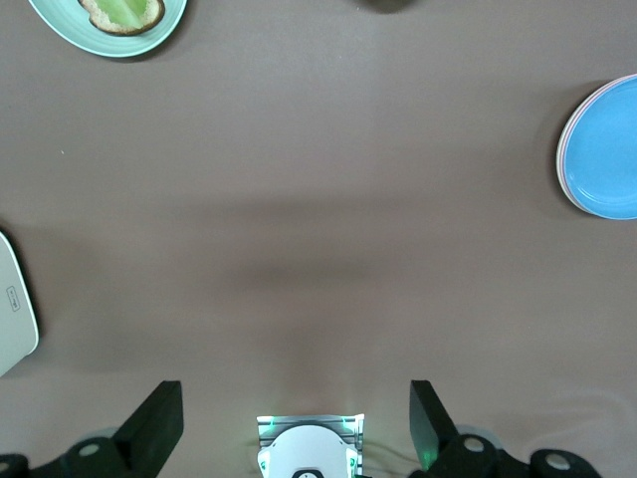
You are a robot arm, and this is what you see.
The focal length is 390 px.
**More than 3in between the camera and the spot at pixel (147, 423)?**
Yes

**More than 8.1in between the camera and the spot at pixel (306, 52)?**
Yes

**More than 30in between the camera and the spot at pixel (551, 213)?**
No

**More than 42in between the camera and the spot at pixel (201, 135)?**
No

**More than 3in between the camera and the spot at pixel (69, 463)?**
Yes

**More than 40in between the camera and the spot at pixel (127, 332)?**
No

